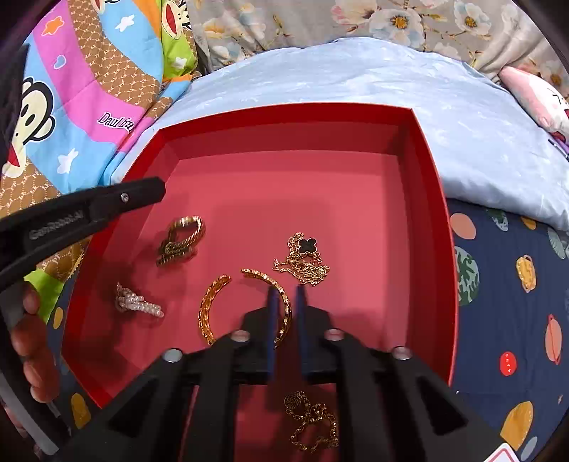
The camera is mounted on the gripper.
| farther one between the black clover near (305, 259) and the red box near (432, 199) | the black clover |
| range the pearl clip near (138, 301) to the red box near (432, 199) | 20.5 cm |
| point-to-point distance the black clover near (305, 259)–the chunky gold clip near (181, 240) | 10.1 cm |
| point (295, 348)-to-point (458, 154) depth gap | 4.7 cm |
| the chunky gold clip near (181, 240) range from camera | 16.5 cm |
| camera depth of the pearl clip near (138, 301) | 13.5 cm |
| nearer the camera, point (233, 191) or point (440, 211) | point (440, 211) |
